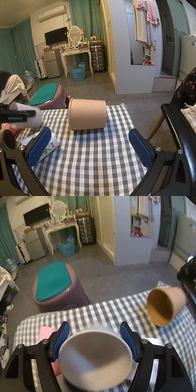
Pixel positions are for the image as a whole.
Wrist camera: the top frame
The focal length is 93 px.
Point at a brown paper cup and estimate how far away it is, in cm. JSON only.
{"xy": [87, 116], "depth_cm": 20.8}
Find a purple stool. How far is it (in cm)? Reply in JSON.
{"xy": [48, 96], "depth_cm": 55.5}
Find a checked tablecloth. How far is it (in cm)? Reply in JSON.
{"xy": [90, 158], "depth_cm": 17.9}
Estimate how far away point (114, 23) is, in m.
0.788
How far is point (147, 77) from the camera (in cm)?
112.8
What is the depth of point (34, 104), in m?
0.499
